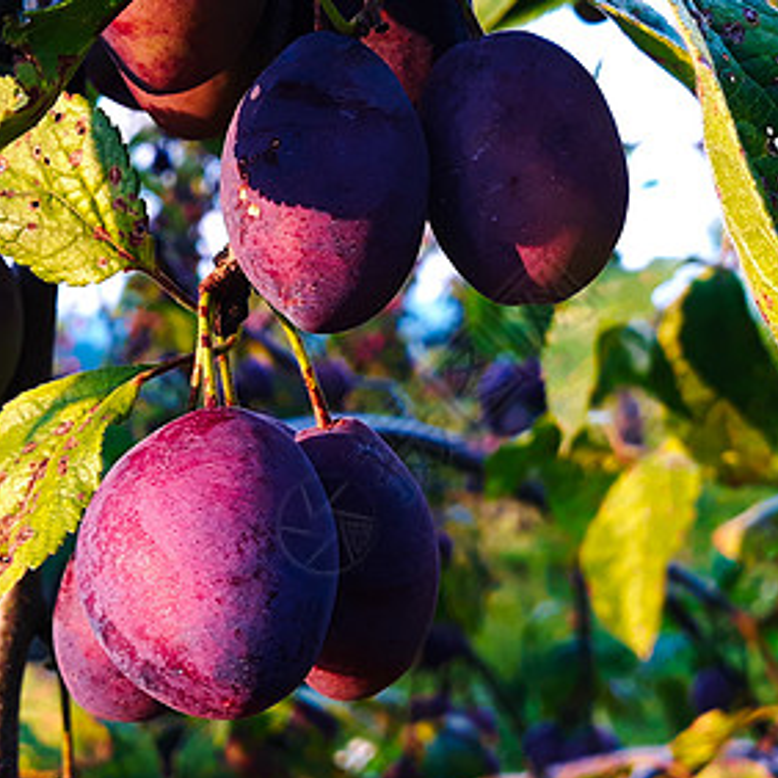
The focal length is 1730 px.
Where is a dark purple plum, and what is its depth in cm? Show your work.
Pixel: (211, 564)
Endpoints: (208, 715), (213, 409)
Size in pixels = √((213 - 208)² + (715 - 409)²) = 306 px
Real size ≈ 4.2 cm
Distance from the camera = focal length · real size / size in pixels = 1730 · 4.2 / 306 = 23.7 cm
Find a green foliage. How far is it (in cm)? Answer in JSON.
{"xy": [37, 180], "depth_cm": 26.1}
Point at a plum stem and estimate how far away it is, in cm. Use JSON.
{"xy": [67, 735], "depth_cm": 31.1}
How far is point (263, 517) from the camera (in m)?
0.237
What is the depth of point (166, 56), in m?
0.240
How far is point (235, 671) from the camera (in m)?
0.236
